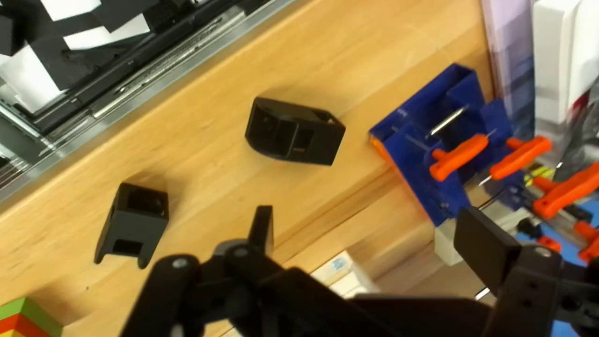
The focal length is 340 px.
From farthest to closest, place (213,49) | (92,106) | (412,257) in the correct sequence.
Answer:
(412,257) → (92,106) → (213,49)

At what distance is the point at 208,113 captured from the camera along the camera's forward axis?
319mm

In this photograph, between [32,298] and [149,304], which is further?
[32,298]

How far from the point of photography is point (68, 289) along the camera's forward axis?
36.5 cm

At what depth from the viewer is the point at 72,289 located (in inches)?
14.43

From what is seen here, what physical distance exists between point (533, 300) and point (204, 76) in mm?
284

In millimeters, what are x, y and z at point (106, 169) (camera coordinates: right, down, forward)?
(-178, -1, 314)

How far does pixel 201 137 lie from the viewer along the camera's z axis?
0.330m

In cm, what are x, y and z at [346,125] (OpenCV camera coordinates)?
(5.0, -5.0, 37.9)

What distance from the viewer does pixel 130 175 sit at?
32.5cm

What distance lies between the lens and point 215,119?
325 mm

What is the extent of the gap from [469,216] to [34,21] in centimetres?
53.4

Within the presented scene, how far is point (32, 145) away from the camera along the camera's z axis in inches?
18.20

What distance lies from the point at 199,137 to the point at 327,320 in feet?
0.915

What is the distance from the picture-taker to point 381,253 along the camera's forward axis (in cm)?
51.5

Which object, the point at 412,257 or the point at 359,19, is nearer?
the point at 359,19

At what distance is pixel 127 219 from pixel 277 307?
9.92 inches

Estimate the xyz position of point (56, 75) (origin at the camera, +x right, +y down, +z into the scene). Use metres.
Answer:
(-0.331, -0.129, 0.465)

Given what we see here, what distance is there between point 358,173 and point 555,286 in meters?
0.333

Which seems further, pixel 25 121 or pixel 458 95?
pixel 25 121

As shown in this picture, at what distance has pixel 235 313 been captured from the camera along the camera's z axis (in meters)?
0.115

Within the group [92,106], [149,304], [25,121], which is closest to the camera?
[149,304]

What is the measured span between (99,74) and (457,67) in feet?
1.455
